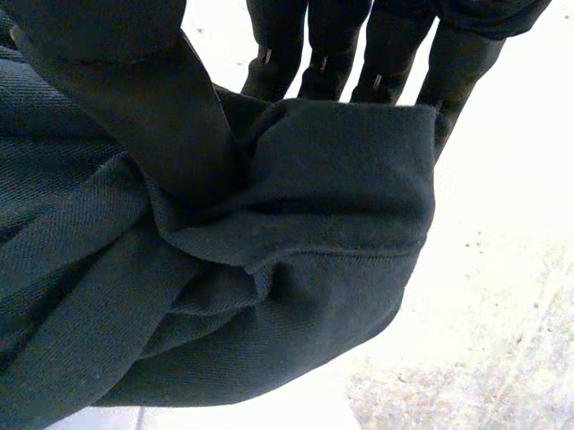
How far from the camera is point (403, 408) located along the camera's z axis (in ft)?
2.035

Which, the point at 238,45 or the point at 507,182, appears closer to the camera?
the point at 238,45

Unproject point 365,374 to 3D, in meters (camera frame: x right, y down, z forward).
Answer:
(0.136, 0.271, 0.588)

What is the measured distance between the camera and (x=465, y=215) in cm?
56.0

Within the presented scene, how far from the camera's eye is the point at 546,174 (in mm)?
578

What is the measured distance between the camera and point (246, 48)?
43.8 cm

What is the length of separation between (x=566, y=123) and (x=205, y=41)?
1.878 feet

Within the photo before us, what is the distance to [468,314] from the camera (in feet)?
1.976

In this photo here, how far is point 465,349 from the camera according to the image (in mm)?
617

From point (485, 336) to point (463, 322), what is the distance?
6.0cm

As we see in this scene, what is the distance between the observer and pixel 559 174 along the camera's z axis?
584mm

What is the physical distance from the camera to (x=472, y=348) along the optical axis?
62.0 centimetres

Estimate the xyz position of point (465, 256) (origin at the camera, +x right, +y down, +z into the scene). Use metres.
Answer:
(0.299, 0.073, 0.576)

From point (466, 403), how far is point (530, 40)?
62.4 cm

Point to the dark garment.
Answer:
[296,269]

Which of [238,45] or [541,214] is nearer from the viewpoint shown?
[238,45]

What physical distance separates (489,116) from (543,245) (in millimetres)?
257
